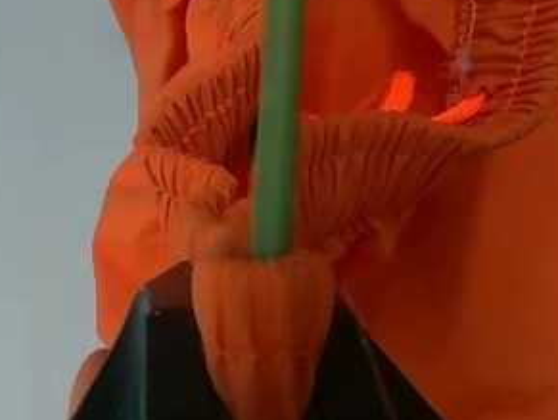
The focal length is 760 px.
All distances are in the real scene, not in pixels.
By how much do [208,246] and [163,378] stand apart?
12mm

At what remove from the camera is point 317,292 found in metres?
0.066

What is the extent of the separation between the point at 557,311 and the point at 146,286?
0.494ft

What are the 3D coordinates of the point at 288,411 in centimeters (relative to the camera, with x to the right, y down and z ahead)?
(0.1, 1.7, 6.4)

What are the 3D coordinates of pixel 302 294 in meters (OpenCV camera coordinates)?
(0.002, 0.007, 0.065)

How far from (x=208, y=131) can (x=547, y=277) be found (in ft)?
0.439

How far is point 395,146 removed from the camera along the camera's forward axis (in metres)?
0.092

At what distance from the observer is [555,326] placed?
0.197 m

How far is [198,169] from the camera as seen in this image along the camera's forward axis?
86mm

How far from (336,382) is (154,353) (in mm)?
16

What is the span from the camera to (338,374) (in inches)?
2.63

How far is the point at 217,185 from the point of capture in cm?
8.0

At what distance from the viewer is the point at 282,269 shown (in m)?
0.064

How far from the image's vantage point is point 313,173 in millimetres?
88

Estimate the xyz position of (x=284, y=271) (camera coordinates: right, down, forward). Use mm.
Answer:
(0, 5, 64)

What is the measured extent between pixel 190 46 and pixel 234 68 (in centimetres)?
3.5

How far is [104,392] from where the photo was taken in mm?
64
